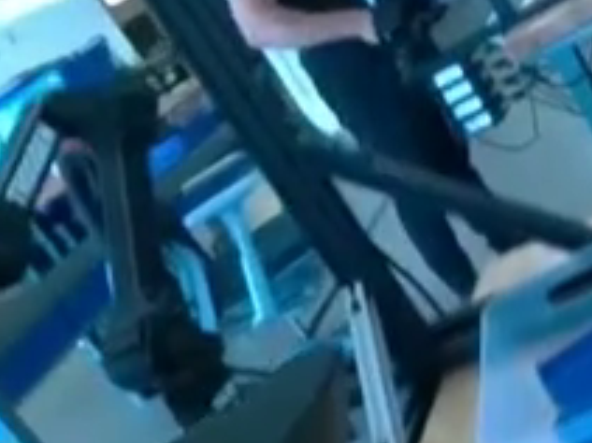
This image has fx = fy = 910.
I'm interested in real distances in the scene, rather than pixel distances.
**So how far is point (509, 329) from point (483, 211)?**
9.2 centimeters

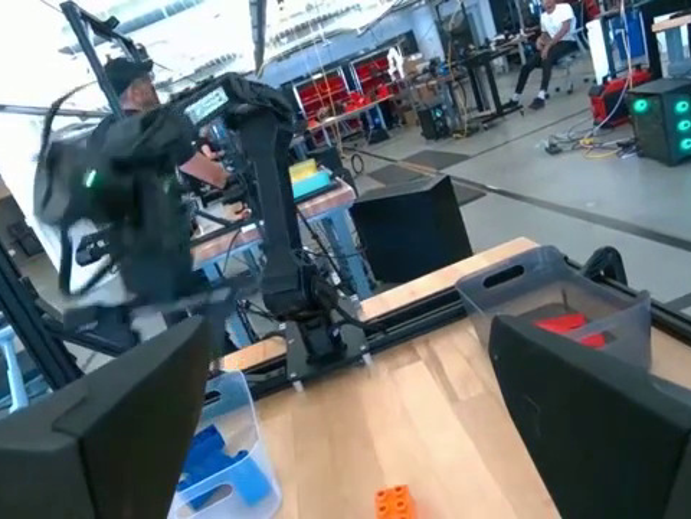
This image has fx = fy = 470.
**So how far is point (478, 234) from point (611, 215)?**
76.2 centimeters

